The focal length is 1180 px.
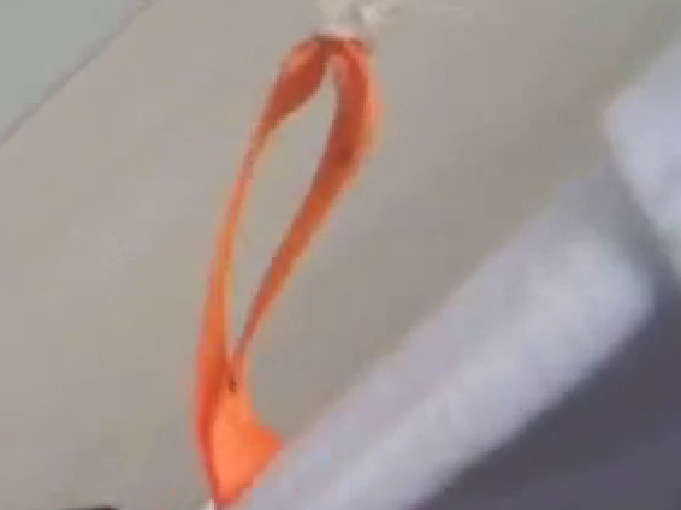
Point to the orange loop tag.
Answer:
(282, 265)

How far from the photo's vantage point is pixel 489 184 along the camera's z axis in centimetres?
24.8

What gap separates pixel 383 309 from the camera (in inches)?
9.84

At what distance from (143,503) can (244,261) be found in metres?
0.06

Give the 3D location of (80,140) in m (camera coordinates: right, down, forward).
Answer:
(-0.069, -0.031, 0.311)

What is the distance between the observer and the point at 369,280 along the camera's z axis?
9.99 inches

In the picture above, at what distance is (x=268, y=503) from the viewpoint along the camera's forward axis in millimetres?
106

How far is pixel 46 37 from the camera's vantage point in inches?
12.14

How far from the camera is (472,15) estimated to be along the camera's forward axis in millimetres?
263

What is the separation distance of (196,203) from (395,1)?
0.215 feet

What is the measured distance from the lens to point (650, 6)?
0.24 metres

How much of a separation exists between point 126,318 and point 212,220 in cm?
3.2

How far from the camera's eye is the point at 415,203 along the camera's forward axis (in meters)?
0.26

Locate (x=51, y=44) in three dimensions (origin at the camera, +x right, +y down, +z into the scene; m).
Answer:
(-0.077, -0.057, 0.311)

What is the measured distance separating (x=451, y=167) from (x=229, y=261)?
53 millimetres
